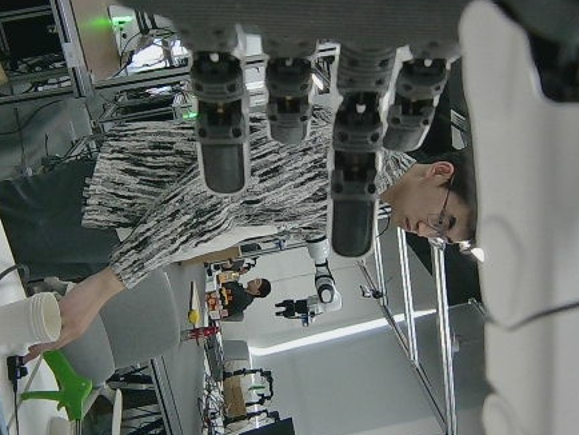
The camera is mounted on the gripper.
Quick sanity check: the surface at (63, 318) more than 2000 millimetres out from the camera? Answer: no
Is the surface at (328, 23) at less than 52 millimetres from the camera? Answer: no
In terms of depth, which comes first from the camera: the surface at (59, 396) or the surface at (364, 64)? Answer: the surface at (364, 64)
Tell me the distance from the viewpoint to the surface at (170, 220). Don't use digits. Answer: one thousand two hundred three millimetres
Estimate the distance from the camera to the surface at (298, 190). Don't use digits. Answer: one thousand two hundred six millimetres
